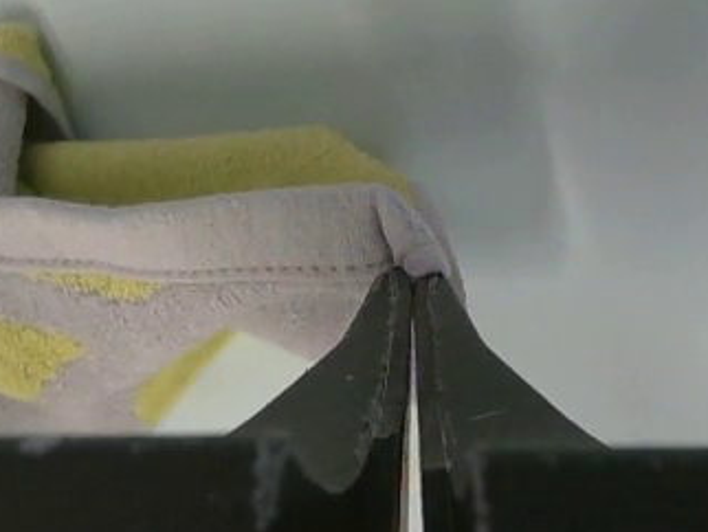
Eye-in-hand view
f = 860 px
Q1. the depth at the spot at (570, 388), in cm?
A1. 23 centimetres

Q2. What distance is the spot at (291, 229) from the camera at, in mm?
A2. 206 millimetres

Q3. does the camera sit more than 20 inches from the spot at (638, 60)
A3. no

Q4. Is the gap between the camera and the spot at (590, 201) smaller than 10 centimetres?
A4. no

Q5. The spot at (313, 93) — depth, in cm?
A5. 23 centimetres

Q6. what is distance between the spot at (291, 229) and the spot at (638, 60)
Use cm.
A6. 9 centimetres

